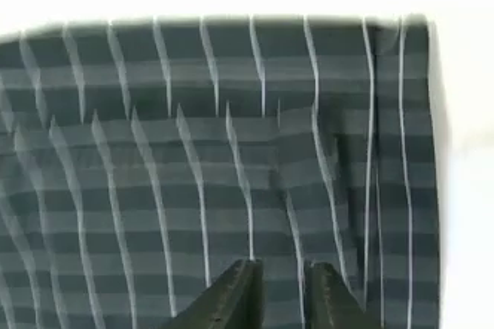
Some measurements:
The lateral move that lines the hand up with the cloth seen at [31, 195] is 10 centimeters left.
For the fingertips to be even with the cloth, the arm must advance 6 centimeters.
